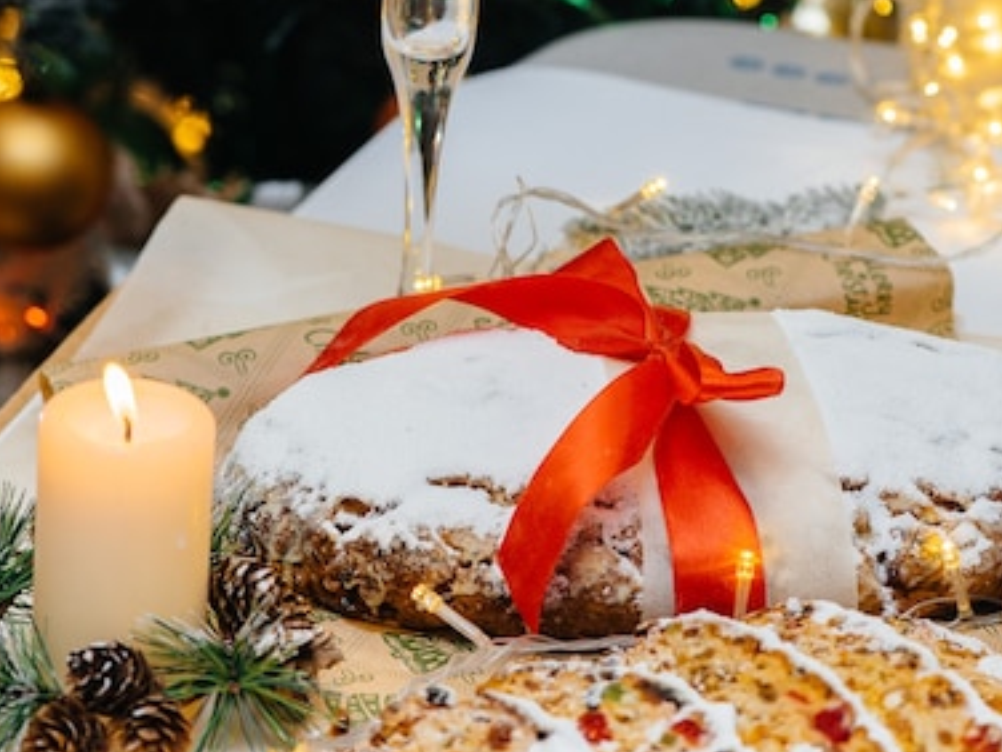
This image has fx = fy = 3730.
distance camera to the spot at pixel 942,585 = 135 cm
Distance (the red ribbon near 614,422, the spot at pixel 942,585) = 13 cm
Euclidean distance the spot at pixel 952,718 to the spot at pixel 94,644 = 29 cm
the spot at pixel 94,644 camera distance = 125 cm
sensor-to-red ribbon distance = 133 cm
camera range to the spot at pixel 675,670 = 126 cm
measured depth of the spot at pixel 952,718 = 122 cm
